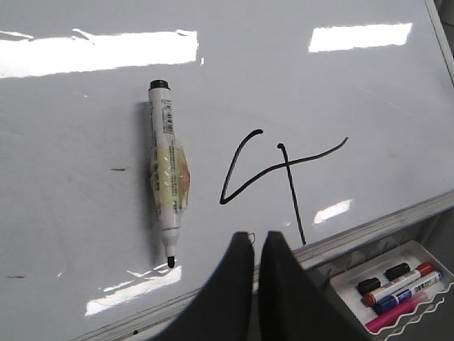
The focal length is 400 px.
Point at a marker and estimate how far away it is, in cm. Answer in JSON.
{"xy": [169, 169], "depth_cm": 28.7}
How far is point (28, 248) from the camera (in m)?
0.252
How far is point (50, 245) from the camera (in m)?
0.259
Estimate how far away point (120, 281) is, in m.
0.276
